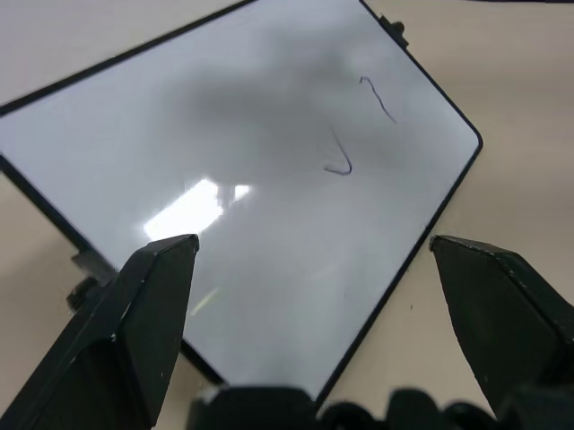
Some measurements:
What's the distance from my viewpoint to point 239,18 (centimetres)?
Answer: 22.5 centimetres
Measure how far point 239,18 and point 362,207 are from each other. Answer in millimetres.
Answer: 144 millimetres
